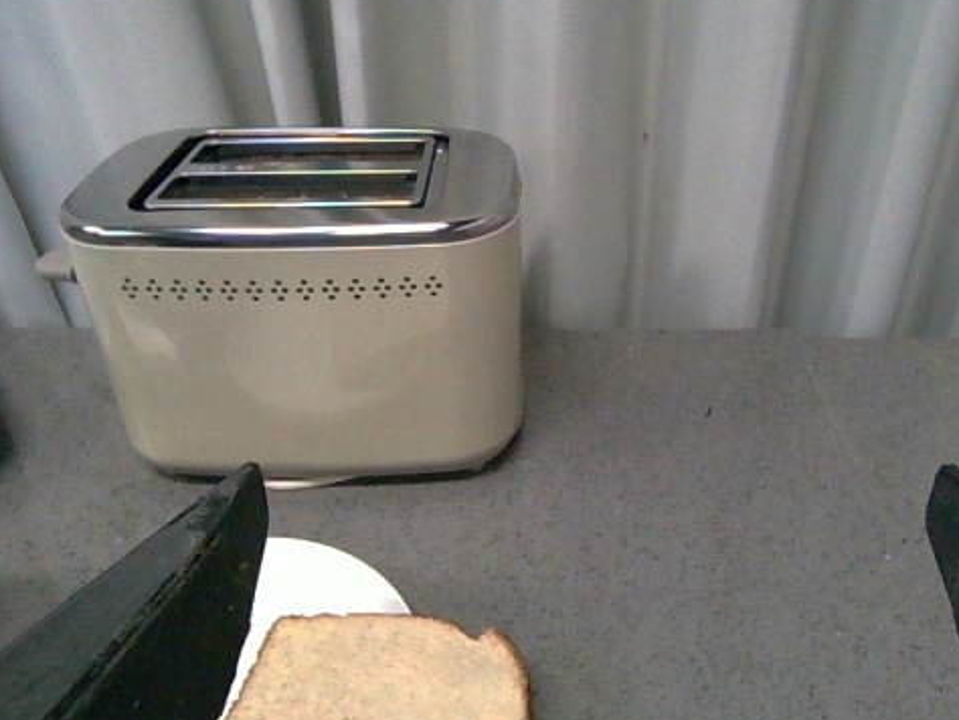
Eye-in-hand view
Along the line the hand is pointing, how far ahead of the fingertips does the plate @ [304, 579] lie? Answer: roughly 225 millimeters
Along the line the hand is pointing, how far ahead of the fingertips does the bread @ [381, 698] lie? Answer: roughly 141 millimeters
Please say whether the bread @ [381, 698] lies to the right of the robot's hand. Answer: no
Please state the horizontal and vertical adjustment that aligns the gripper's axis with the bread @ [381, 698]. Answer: left by 67 millimeters, then down by 255 millimeters
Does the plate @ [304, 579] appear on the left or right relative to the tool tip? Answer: left
